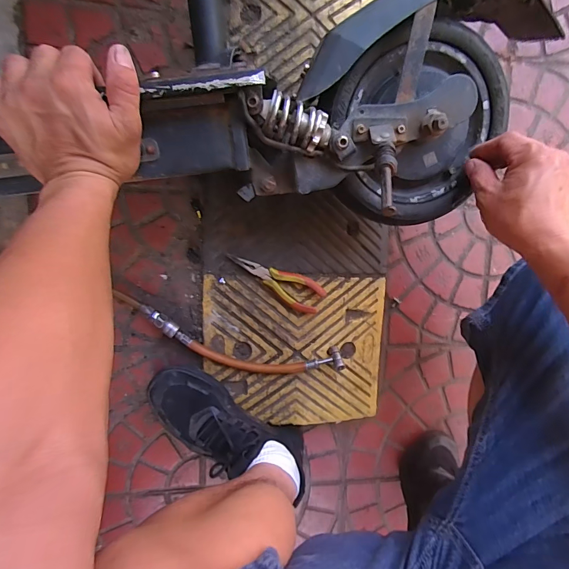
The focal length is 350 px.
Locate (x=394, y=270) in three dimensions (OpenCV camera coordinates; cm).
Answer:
(19.0, -2.4, 60.2)

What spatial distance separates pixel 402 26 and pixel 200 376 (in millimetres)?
513

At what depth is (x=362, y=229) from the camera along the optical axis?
56.7 centimetres

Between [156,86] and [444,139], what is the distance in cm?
32.6

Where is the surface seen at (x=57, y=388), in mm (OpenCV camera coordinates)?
(-114, 52, 175)

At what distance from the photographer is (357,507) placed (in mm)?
640

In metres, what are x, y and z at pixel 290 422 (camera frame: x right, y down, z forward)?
(0.009, 0.227, 0.570)

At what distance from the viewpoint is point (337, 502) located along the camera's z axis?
63.5 centimetres

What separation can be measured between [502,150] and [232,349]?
0.444 m

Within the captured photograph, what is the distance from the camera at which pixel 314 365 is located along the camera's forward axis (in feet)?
1.785

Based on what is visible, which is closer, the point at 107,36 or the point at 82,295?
the point at 82,295

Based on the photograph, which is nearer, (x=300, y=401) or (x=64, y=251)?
(x=64, y=251)

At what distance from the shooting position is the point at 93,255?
0.827ft

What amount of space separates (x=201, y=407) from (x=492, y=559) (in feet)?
1.220

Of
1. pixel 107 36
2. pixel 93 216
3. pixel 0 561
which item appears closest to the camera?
pixel 0 561

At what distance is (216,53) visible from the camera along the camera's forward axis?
0.388 metres

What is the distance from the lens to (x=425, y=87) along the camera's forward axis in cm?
39.4

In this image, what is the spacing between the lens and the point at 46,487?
0.489 feet

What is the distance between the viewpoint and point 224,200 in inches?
21.00

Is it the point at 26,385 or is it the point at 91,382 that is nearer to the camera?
the point at 26,385

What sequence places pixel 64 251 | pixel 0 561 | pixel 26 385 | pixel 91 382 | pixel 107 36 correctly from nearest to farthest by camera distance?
1. pixel 0 561
2. pixel 26 385
3. pixel 91 382
4. pixel 64 251
5. pixel 107 36

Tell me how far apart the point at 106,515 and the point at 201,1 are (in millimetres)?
717

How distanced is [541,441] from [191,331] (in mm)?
468
